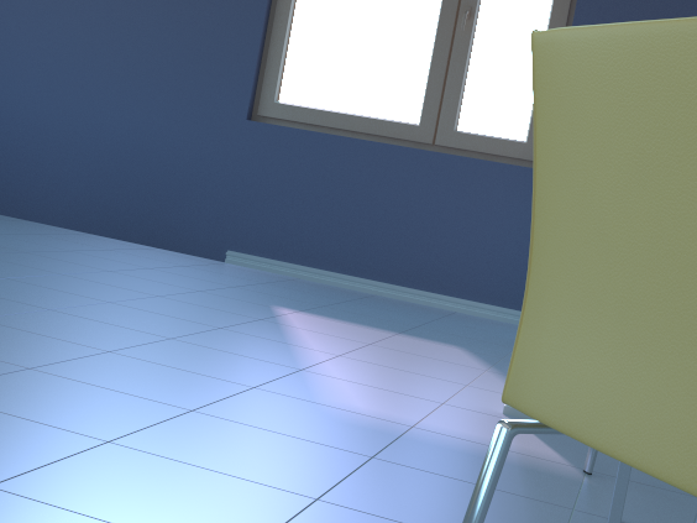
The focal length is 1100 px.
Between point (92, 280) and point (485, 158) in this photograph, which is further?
point (485, 158)

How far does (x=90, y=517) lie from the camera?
1.53 metres

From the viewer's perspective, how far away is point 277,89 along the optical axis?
5.38m

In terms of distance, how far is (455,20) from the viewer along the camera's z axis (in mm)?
5119

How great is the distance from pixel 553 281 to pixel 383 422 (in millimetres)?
1474

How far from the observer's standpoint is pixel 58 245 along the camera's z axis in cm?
483

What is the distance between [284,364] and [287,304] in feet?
4.17

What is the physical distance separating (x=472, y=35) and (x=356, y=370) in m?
2.51

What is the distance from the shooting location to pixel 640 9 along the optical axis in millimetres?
4846

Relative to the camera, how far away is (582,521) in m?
1.98

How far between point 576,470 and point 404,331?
1739mm

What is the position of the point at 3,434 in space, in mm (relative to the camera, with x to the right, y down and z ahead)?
(-580, 290, 1835)

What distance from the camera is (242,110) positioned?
538cm

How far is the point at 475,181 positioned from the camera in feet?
16.6

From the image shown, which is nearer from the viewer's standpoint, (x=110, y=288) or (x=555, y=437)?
(x=555, y=437)

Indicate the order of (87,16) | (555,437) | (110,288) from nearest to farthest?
(555,437), (110,288), (87,16)

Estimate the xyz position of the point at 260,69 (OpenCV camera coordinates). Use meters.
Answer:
(-0.44, -0.95, 5.42)

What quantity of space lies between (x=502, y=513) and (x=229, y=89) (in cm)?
380

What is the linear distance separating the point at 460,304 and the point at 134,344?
8.17 ft

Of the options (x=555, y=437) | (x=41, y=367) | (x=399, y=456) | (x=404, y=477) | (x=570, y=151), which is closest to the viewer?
(x=570, y=151)

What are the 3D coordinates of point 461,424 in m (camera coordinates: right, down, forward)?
(0.27, 0.38, 2.61)

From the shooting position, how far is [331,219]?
526cm

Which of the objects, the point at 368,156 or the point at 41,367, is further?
the point at 368,156
